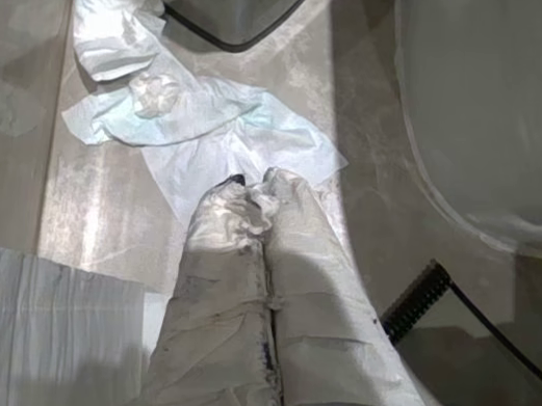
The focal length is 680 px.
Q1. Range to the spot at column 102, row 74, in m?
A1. Approximately 0.660 m.

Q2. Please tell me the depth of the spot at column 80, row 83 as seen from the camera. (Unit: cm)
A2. Approximately 67.6 cm.

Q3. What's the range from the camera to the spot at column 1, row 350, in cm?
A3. Approximately 27.8 cm.

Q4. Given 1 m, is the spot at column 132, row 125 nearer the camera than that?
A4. Yes.

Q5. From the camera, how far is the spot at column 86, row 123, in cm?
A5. Approximately 67.4 cm.

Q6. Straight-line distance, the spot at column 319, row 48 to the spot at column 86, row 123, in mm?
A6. Approximately 257 mm.

